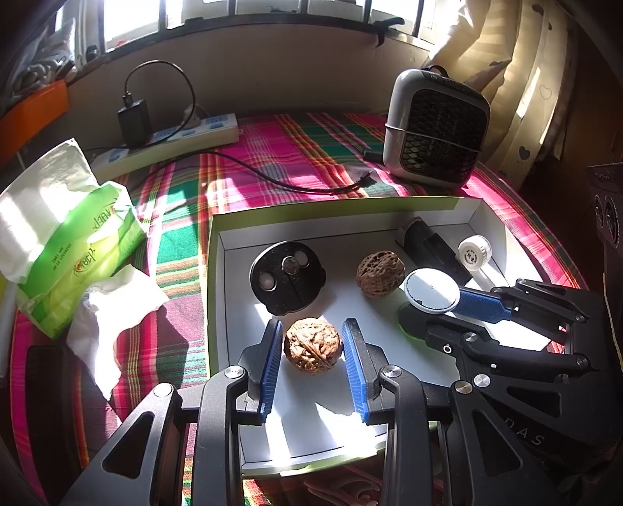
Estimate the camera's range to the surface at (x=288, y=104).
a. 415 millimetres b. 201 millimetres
a. 415 millimetres
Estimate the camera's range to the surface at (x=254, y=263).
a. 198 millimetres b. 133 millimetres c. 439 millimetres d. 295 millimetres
b. 133 millimetres
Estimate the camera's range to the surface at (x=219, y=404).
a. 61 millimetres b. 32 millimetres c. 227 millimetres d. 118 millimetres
a. 61 millimetres
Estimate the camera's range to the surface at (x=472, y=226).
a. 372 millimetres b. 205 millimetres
b. 205 millimetres
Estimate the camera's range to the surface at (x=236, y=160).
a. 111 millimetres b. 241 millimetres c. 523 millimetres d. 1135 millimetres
b. 241 millimetres
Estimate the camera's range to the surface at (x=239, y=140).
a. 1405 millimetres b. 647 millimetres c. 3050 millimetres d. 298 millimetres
d. 298 millimetres
